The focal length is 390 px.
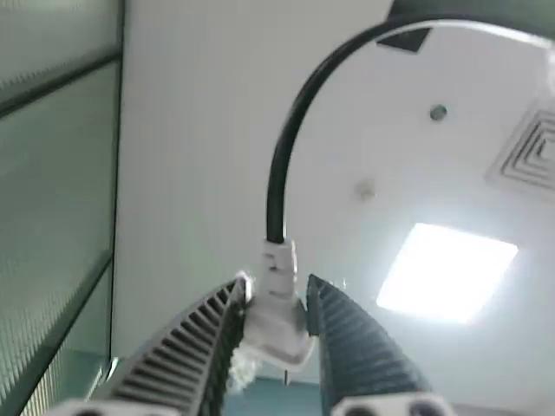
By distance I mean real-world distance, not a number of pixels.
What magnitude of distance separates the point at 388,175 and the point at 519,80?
14.43 inches

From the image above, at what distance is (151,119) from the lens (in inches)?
39.08

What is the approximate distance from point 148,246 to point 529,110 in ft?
3.533

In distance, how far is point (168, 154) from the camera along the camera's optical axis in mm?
1037

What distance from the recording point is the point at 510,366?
4.616 ft

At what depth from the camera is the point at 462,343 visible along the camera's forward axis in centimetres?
134.7

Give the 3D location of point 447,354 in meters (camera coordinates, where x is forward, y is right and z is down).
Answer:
(1.371, 0.622, 0.524)

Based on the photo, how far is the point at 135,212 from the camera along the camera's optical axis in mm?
1121

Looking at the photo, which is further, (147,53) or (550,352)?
(550,352)

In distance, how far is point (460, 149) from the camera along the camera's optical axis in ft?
3.310

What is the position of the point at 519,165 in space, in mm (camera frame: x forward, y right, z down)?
(1030, 653, -99)

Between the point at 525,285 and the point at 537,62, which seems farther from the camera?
the point at 525,285

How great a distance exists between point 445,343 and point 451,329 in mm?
66

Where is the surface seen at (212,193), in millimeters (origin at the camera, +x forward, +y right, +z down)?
(1089, -154, -26)

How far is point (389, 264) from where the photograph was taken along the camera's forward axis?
118.6 centimetres

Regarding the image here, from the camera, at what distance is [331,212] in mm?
1098

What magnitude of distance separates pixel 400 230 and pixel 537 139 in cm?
40.6

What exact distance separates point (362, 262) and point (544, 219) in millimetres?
518

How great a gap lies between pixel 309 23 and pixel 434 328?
3.379 ft

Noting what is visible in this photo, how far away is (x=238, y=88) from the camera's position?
95.2 centimetres
